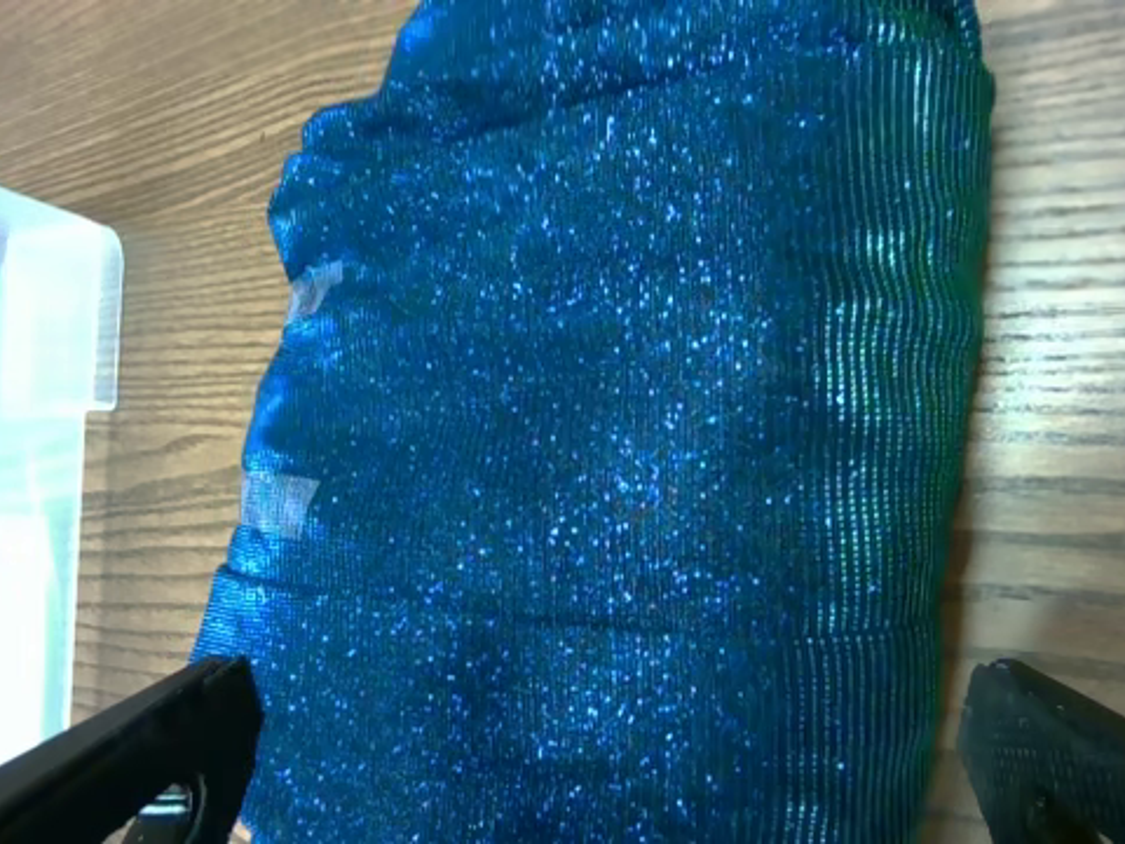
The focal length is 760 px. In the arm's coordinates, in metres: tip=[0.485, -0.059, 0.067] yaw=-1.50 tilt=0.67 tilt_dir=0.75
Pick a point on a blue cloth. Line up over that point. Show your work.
Blue cloth: pixel (577, 596)
Going straight down, the gripper lands at: (678, 659)
Error right in the image ≈ -0.016 m
Error up in the image ≈ 0.008 m
Image right, in the arm's axes = (cos(yaw), sin(yaw)) = (cos(-1.50), sin(-1.50)) = (0.071, -0.997)
Image up, in the arm's axes = (-sin(yaw), cos(yaw)) = (0.997, 0.071)
Move = error right × image right + error up × image up = -0.016 × (0.071, -0.997) + 0.008 × (0.997, 0.071) = (0.007, 0.017) m
Target = tip + move = (0.485, -0.059) + (0.007, 0.017) = (0.492, -0.042) m
Distance to move = √(0.007² + 0.017²) = 0.018 m
Lined up before the move (within 0.02 m)? 0.018 < 0.02, so yes
